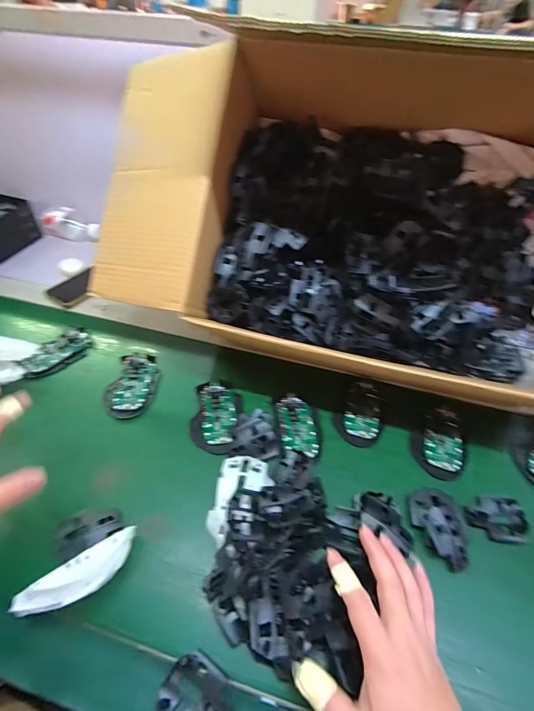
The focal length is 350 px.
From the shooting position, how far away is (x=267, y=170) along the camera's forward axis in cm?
50.7

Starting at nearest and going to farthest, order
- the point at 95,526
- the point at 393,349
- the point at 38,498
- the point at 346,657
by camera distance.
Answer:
the point at 346,657 < the point at 95,526 < the point at 393,349 < the point at 38,498

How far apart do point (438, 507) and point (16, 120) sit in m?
1.21

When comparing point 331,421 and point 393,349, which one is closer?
point 393,349

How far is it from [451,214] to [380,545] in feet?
1.41

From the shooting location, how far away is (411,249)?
1.629ft

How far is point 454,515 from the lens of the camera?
414mm

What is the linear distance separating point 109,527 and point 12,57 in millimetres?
1026

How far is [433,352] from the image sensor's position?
505mm

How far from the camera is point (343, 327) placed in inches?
20.26

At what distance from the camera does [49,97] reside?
2.892ft

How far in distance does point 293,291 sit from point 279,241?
7.1 centimetres

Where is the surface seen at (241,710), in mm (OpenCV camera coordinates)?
(-22, 313, 320)

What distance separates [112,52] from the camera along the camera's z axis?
0.91 meters

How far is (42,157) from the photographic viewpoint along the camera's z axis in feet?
3.13

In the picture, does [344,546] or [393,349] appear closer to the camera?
[344,546]

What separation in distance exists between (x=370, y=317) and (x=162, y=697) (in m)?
0.46

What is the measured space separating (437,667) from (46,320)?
818 mm

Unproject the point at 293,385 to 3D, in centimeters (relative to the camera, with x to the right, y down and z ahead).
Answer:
(5.9, 6.7, 80.0)

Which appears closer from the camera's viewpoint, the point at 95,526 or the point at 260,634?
the point at 260,634

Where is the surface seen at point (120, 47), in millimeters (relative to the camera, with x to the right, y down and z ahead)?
(-388, -816, 918)

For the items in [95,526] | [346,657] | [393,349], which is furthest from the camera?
[393,349]

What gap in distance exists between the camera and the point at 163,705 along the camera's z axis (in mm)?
317
